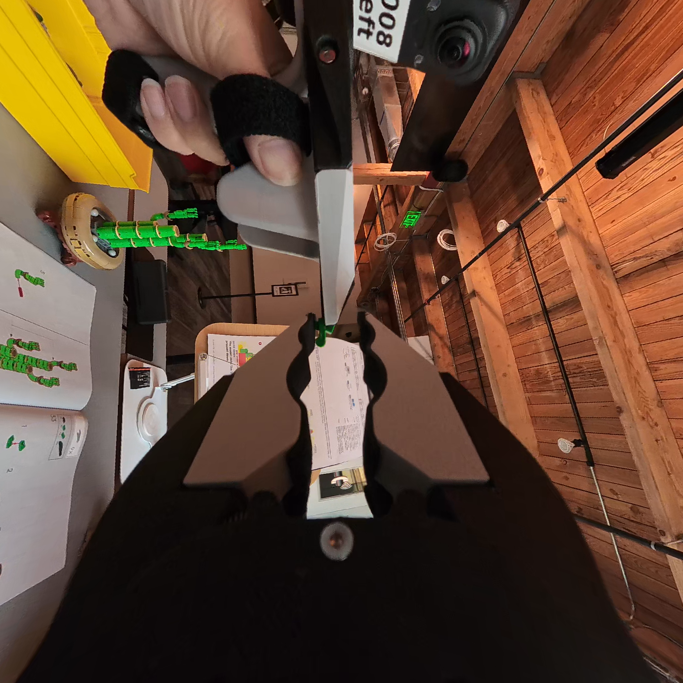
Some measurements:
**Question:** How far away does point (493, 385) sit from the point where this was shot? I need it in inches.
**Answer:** 127.4 in

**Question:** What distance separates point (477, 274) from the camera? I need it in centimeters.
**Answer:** 346.1 cm

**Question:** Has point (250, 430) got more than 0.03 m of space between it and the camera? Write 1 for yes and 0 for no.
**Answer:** 1

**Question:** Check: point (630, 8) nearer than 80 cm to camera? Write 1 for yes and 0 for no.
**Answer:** 0

